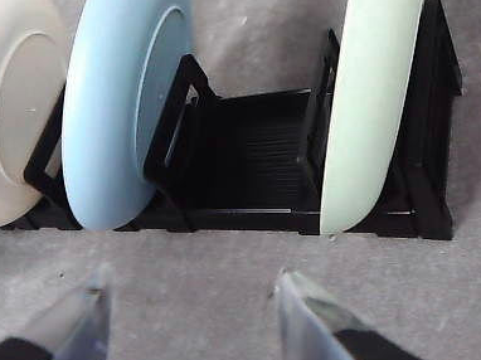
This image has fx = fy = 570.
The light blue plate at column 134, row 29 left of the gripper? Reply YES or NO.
YES.
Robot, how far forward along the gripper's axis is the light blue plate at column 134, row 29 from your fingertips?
20.8 centimetres.
